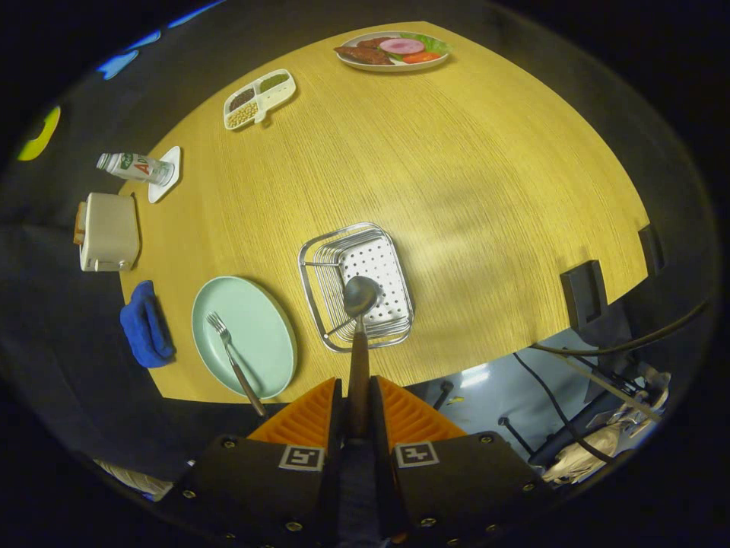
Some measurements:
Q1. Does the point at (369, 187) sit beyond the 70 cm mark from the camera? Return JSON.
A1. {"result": false}

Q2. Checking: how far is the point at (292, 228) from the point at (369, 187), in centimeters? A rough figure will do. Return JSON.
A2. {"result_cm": 12}

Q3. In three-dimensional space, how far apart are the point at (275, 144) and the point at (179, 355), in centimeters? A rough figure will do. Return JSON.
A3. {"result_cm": 49}

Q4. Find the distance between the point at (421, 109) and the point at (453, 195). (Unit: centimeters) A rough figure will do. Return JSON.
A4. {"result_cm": 16}

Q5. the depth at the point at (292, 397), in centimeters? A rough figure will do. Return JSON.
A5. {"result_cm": 31}

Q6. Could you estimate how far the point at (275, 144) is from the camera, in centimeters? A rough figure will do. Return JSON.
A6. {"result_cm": 32}

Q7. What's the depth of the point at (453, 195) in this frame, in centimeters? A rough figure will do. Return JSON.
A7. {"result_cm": 26}

